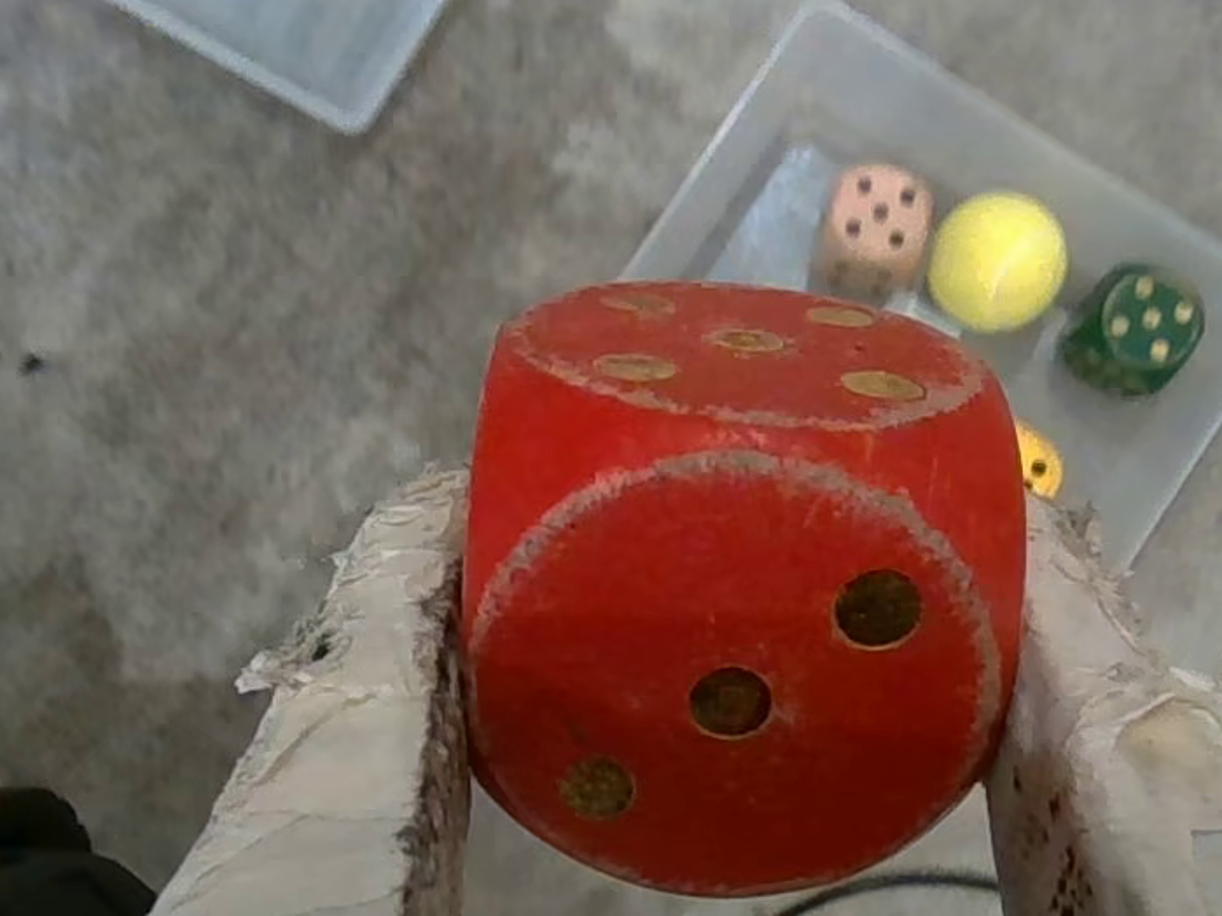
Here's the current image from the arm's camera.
Query: Quick one: the dark green die wider than 2.3 cm? Return a boolean.
Result: True
Query: width of the tennis ball less than 3 cm? Return a boolean.
Result: False
